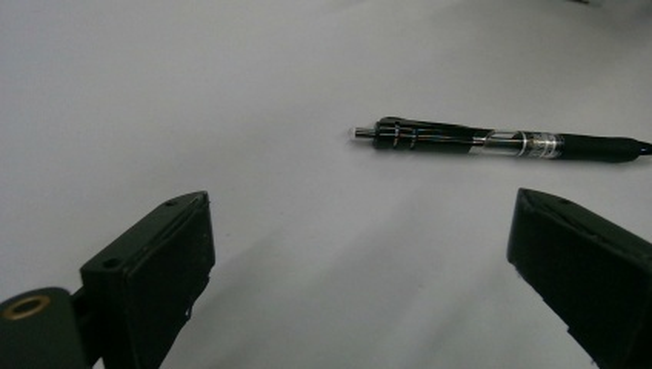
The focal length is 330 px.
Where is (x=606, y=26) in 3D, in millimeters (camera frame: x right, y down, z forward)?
(193, -109, 229)

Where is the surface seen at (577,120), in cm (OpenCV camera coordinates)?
(13.2, -3.4, 17.5)

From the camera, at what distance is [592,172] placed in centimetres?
15.6

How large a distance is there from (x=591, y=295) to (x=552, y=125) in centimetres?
13.4

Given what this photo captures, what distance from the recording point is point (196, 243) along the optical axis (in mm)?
81

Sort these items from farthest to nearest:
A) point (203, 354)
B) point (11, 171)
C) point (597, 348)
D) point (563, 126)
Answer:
point (563, 126)
point (11, 171)
point (203, 354)
point (597, 348)

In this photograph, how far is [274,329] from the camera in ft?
0.356

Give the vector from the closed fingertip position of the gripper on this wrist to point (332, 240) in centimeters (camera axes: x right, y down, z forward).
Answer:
(-0.7, 1.4, 1.4)

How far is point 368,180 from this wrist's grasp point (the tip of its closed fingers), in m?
0.032

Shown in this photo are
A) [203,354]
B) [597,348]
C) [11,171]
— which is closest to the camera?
[597,348]

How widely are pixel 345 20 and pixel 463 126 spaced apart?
10.5cm

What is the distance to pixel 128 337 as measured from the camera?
5.7 cm

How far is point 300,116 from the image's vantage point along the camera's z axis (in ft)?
0.525

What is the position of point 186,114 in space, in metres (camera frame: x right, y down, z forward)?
(-0.065, -0.033, 0.155)

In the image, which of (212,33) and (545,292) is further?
(212,33)

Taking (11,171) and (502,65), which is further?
(502,65)

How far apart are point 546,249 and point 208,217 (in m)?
0.083

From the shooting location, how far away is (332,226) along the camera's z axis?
130mm

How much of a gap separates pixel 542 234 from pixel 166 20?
0.212 meters

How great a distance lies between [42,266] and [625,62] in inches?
12.48

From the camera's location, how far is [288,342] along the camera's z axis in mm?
107

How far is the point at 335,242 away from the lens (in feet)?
0.416

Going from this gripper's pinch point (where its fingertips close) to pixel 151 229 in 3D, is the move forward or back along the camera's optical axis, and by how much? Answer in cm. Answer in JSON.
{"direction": "back", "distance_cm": 4.4}

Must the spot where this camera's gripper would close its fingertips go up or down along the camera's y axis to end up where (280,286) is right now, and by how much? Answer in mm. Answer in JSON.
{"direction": "down", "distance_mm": 28}

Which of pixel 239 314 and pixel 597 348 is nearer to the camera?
pixel 597 348

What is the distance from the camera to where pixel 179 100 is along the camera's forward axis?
159mm

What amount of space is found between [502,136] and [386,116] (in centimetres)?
5.3
